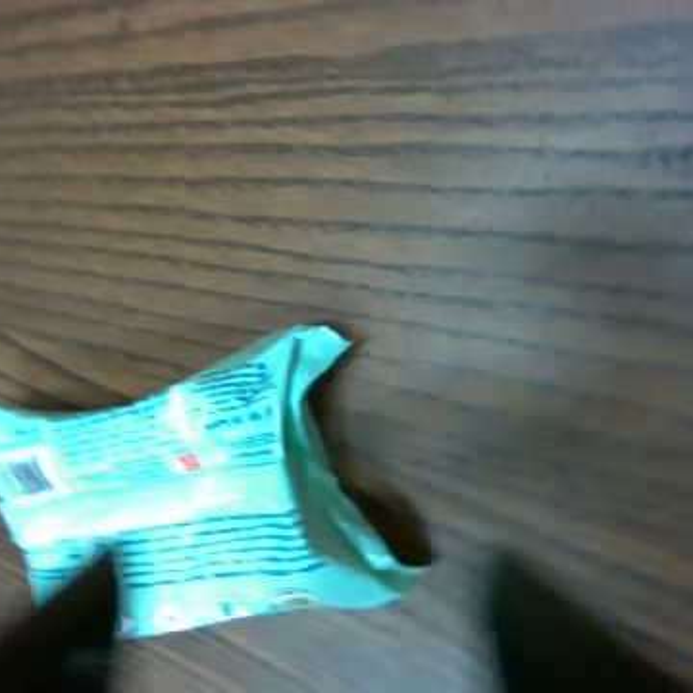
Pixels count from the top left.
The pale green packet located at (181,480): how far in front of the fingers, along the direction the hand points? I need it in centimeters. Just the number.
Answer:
5.6
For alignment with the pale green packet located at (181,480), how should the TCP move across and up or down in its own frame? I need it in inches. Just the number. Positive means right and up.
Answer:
(-1.2, -1.0)
